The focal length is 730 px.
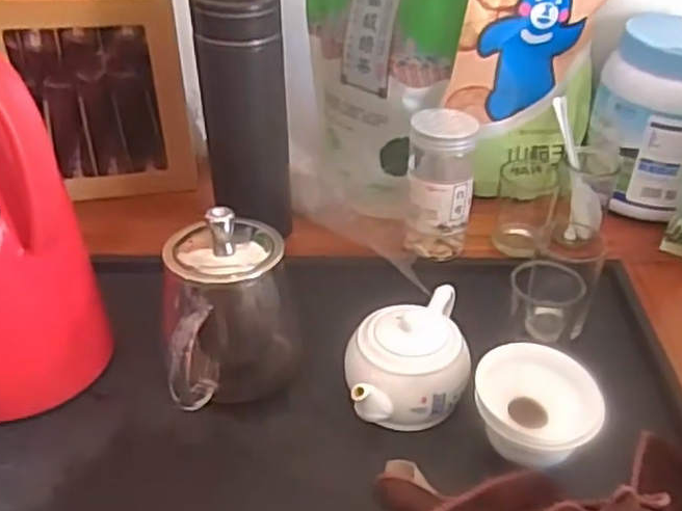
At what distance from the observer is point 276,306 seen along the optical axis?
519mm

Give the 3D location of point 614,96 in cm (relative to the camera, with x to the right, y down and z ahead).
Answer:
(23.8, -13.4, 63.7)

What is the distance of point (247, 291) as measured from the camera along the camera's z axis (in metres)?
0.501

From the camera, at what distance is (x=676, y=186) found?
62.4cm

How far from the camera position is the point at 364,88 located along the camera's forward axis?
0.634m

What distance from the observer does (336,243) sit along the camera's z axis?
682mm

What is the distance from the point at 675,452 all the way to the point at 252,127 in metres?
0.400

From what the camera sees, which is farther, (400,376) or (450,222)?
(450,222)

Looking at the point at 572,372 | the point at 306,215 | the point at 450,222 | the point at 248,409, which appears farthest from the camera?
the point at 306,215

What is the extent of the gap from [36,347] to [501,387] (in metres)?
0.309

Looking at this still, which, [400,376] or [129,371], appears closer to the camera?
[400,376]

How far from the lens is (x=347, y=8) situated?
0.631m

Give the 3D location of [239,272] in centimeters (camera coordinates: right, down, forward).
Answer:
(-6.6, 1.5, 49.4)

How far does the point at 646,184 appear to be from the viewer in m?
0.634

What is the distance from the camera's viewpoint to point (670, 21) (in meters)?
0.635

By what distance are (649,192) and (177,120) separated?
0.429 metres

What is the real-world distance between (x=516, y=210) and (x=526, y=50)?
0.140m

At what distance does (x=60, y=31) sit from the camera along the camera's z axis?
63.5 centimetres

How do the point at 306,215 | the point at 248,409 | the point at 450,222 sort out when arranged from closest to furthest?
1. the point at 248,409
2. the point at 450,222
3. the point at 306,215

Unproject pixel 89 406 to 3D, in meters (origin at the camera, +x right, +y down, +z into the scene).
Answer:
(-0.172, 0.107, 0.505)

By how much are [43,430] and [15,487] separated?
0.045 m

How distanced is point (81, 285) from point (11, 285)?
0.045 metres

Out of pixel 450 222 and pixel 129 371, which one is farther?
pixel 450 222
